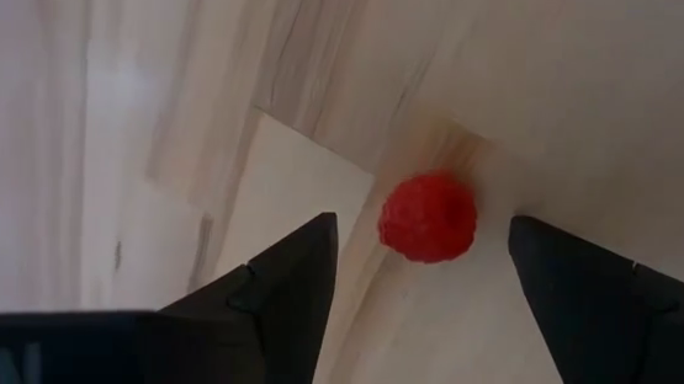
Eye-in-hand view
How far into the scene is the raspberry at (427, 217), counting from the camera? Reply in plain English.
I'd say 9.7 cm.
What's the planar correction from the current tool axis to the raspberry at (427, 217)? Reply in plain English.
0.1 cm to the left and 1.1 cm up to line up with the raspberry at (427, 217).
